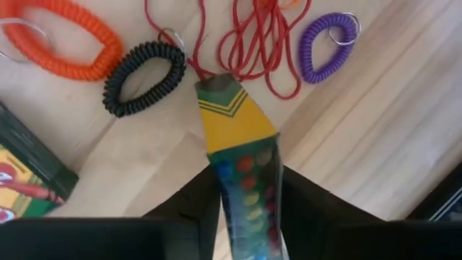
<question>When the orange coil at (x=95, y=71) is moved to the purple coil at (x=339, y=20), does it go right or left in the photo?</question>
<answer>right</answer>
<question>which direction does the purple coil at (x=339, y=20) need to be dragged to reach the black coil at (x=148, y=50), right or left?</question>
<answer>left</answer>
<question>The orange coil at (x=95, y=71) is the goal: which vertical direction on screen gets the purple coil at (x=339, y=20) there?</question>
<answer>down</answer>
